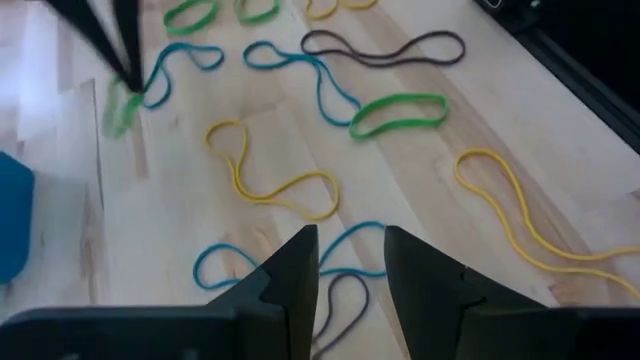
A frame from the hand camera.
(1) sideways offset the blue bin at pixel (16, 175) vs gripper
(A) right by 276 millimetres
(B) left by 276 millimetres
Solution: B
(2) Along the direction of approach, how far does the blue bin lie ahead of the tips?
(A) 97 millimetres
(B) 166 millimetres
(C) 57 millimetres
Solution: B
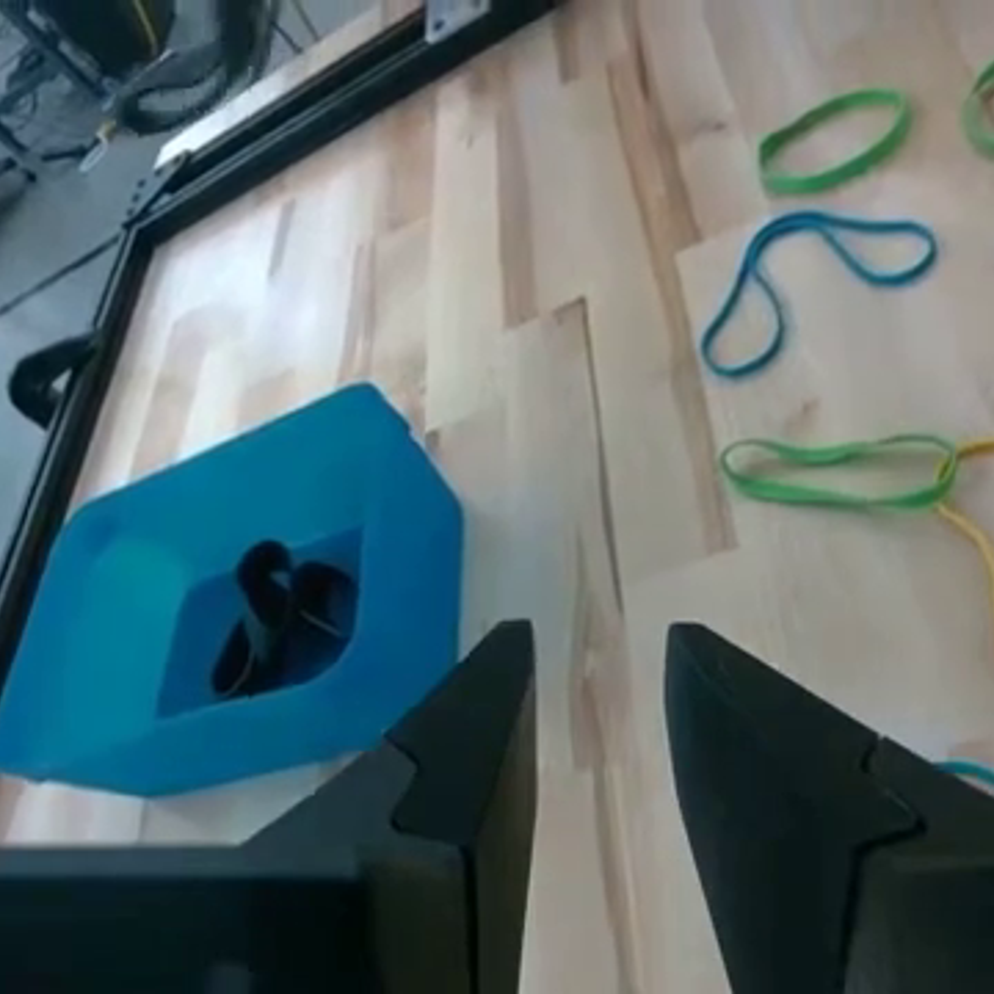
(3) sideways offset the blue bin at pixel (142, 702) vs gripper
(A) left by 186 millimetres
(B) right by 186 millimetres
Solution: A
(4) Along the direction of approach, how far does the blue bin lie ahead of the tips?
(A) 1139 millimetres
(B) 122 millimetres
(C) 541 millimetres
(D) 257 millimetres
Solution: D
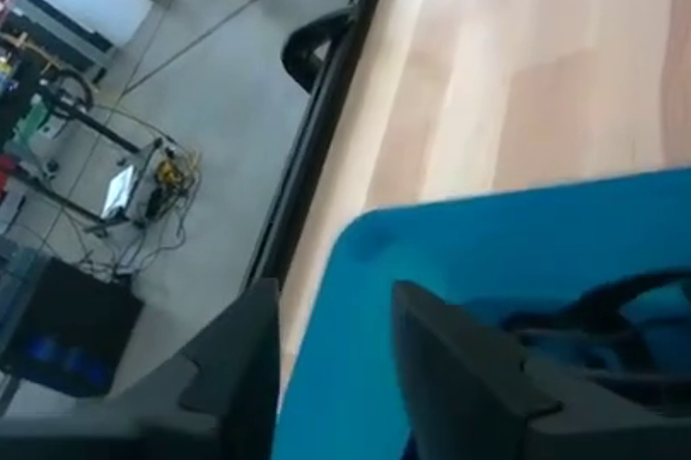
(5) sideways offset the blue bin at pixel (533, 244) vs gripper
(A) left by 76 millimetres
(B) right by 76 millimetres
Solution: B
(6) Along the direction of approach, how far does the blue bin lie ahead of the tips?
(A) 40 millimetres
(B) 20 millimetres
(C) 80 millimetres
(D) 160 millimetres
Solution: C
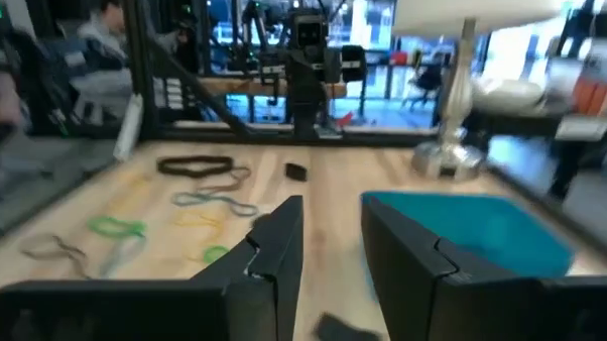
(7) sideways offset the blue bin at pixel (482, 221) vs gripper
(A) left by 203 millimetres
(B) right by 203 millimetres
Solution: B
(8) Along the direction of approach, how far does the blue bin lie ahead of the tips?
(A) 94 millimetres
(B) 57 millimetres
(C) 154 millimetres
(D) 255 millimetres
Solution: D
